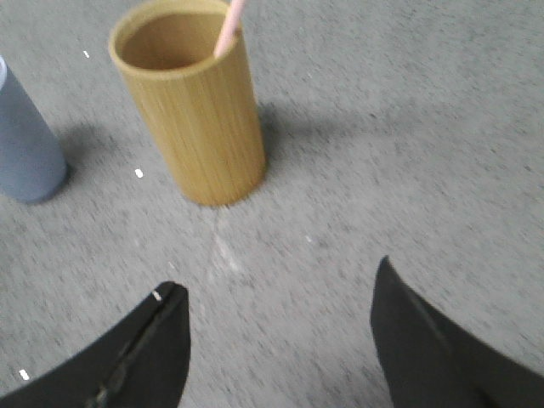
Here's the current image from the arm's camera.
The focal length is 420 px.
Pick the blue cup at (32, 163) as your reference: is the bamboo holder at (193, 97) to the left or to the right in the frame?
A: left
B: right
B

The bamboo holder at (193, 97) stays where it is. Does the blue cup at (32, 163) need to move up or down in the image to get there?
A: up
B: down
A

